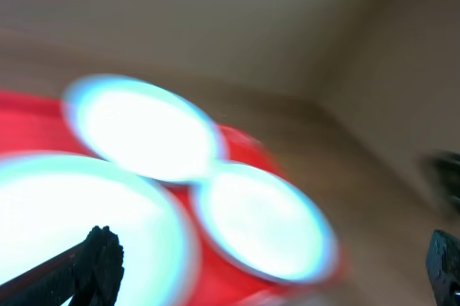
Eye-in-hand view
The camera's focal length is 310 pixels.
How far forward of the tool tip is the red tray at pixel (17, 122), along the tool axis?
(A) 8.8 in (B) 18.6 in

A

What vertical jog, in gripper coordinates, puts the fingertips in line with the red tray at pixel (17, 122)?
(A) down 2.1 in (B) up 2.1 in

A

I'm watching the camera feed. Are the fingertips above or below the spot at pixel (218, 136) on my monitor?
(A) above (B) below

B

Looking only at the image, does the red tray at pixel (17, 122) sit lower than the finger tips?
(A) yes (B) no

B

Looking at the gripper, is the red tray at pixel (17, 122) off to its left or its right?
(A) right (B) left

B

